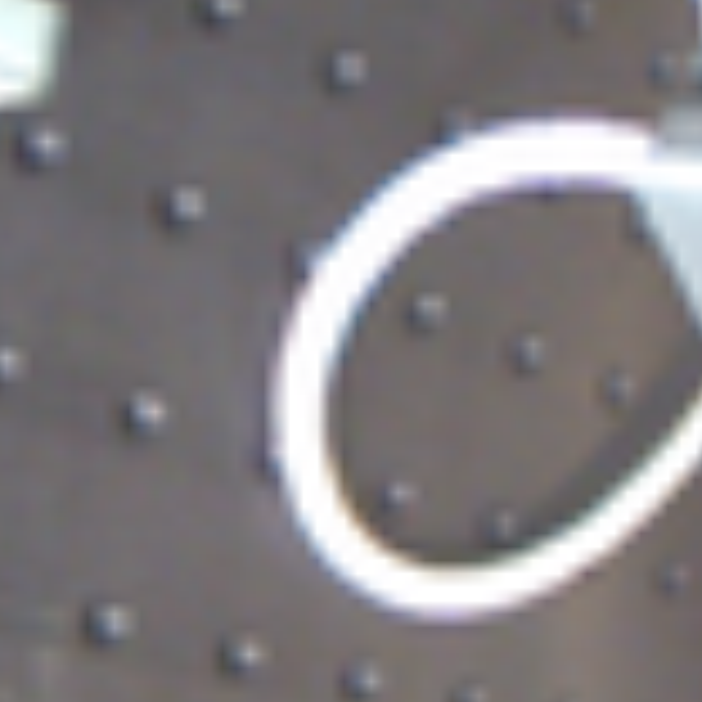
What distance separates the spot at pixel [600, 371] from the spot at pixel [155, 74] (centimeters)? about 10.6 cm
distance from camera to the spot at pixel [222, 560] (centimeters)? about 23.3 cm
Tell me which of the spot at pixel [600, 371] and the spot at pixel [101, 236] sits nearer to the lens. the spot at pixel [101, 236]
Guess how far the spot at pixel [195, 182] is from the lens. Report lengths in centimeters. about 22.6 cm
